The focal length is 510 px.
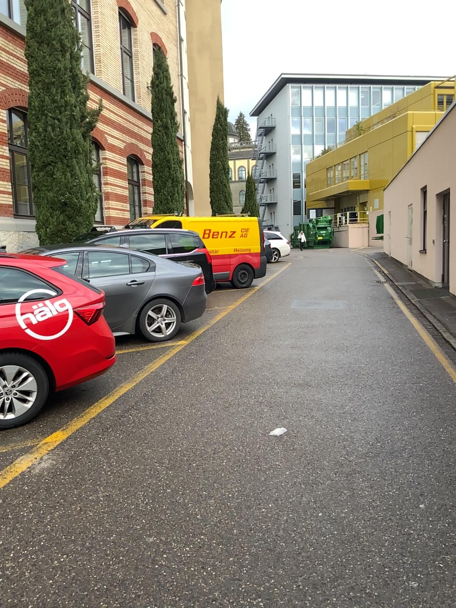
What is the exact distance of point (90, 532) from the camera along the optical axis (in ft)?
8.79

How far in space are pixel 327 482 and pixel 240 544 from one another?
82cm

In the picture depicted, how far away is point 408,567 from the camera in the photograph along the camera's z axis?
235 centimetres

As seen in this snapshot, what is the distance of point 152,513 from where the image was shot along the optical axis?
112 inches

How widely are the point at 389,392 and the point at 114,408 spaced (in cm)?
251

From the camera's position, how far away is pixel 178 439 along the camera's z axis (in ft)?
12.5

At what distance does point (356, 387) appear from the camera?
482 centimetres

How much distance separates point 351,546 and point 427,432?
1.62 m

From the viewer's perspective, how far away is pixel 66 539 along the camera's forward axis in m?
2.62

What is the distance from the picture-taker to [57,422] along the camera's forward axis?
13.6ft

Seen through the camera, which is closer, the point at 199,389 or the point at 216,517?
the point at 216,517

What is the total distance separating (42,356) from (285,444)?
209 cm

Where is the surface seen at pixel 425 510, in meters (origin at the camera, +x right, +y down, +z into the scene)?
(1.10, 1.18, 2.80)

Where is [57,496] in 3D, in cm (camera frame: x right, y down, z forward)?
(-102, 120, 304)

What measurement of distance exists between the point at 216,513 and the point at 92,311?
2.36 meters

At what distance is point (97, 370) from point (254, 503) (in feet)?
7.34

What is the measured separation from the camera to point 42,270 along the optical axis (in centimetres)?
450

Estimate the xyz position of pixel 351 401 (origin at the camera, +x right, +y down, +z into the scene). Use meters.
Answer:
(1.11, 0.92, 4.50)

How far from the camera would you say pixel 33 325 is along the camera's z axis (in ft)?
13.5
